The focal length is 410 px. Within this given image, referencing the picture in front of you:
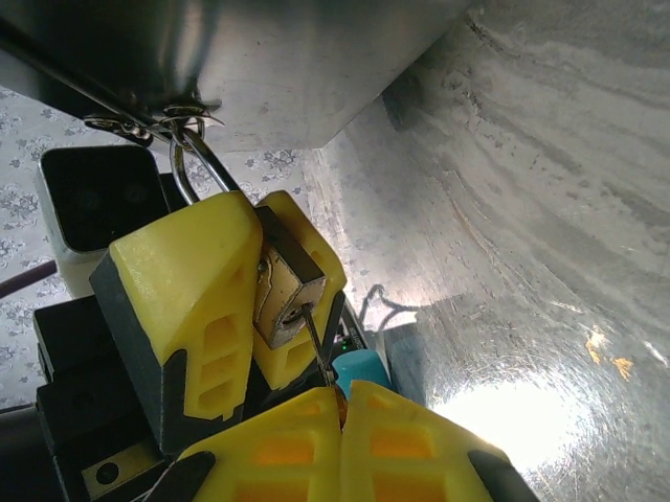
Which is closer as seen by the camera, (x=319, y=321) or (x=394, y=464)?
(x=394, y=464)

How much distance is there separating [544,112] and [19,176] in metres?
0.710

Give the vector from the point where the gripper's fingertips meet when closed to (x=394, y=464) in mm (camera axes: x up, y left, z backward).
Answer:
(4, -7, 34)

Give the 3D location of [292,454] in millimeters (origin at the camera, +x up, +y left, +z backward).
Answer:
(-37, 8, -73)

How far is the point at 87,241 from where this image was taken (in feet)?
0.498

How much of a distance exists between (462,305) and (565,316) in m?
0.058

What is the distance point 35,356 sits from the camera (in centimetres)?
68.1

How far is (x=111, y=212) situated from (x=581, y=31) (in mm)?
161

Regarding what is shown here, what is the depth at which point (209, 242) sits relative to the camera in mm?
93

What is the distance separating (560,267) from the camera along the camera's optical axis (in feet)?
0.300

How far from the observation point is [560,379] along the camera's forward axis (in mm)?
101

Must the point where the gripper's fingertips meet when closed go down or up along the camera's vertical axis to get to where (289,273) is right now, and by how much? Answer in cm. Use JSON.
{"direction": "up", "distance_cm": 3.0}

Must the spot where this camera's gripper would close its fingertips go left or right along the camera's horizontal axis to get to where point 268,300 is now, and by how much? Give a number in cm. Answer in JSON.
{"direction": "left", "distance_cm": 1.8}

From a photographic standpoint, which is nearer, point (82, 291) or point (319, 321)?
point (319, 321)

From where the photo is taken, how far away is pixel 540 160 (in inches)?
3.56

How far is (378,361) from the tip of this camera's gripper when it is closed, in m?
0.212

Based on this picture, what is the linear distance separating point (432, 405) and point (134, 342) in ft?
0.533

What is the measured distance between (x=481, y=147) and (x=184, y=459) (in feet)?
0.335

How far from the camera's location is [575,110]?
0.078m

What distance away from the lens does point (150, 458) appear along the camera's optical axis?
13.0cm

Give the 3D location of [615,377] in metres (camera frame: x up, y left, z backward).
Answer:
(-0.026, -0.057, -0.082)

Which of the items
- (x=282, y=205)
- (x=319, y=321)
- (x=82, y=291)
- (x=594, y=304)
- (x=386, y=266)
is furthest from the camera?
(x=386, y=266)

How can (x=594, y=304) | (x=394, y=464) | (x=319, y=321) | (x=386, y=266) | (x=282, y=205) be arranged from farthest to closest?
(x=386, y=266), (x=319, y=321), (x=282, y=205), (x=594, y=304), (x=394, y=464)

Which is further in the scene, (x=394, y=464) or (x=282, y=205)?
(x=282, y=205)

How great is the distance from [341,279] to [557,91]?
0.072 metres

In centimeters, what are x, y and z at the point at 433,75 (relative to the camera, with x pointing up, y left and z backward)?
(5.7, -3.2, -13.2)

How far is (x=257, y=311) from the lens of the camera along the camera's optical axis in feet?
0.344
